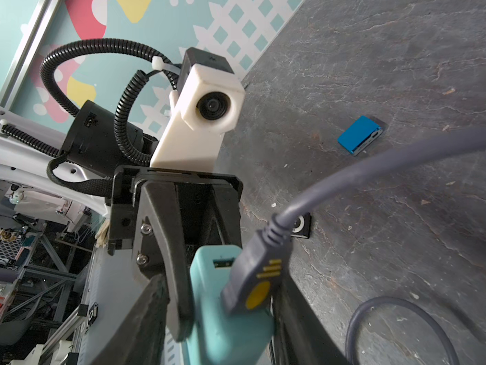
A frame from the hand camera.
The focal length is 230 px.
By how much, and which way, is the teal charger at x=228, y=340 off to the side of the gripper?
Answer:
Right: 0.4 cm
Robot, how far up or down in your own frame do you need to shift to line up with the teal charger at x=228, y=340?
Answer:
Down: 0.3 cm
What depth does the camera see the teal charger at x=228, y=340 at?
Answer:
8.3 cm
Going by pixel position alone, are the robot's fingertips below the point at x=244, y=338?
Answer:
No
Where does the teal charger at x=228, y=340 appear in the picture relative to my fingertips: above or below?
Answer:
Below
